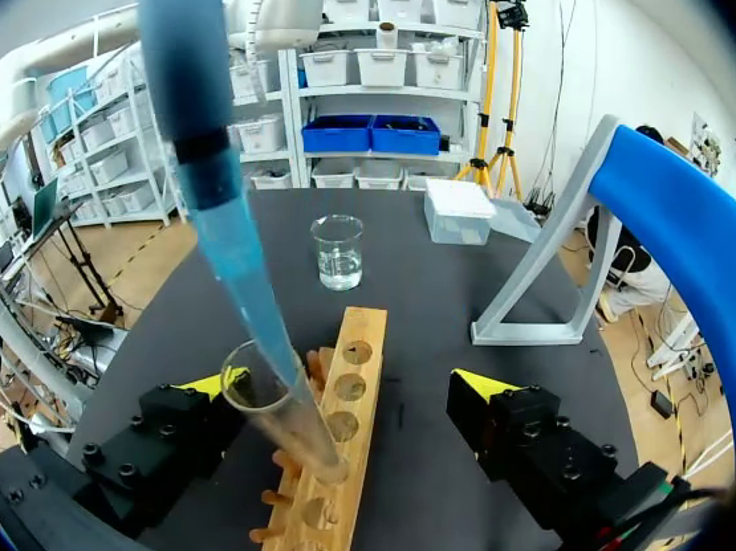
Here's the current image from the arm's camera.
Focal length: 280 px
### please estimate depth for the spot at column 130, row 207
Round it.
205 cm

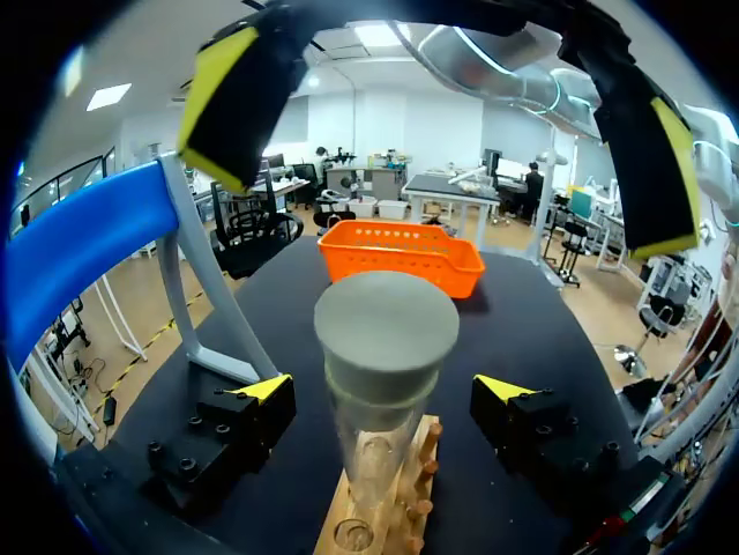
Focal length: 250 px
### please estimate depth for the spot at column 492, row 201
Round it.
150 cm

